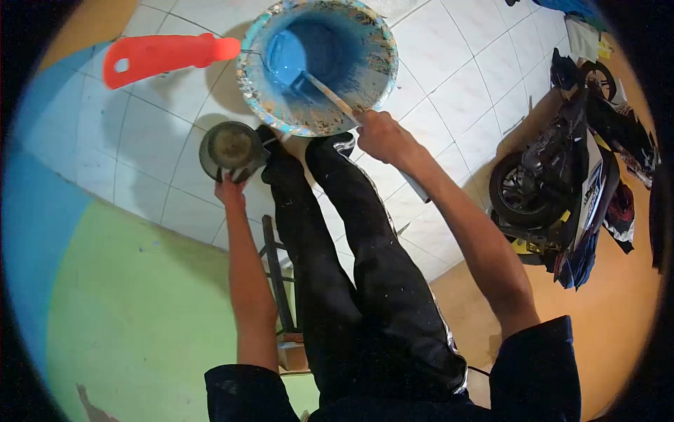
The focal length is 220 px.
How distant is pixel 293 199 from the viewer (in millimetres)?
523

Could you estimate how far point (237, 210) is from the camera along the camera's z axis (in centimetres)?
43.0

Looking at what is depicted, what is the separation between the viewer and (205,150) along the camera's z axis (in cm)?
46.5

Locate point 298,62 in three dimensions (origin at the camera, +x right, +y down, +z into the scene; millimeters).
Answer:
(-114, -465, 518)

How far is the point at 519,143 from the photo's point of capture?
3.323ft

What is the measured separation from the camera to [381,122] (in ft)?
0.902

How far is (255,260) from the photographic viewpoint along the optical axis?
0.380 metres

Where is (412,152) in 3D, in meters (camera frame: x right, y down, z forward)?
(0.096, -0.083, 0.252)

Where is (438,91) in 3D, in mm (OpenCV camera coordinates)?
(394, -492, 663)

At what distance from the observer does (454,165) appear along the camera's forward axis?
987mm

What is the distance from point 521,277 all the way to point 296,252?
1.302 ft

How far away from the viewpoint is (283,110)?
16.02 inches

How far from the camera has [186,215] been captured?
32.17 inches
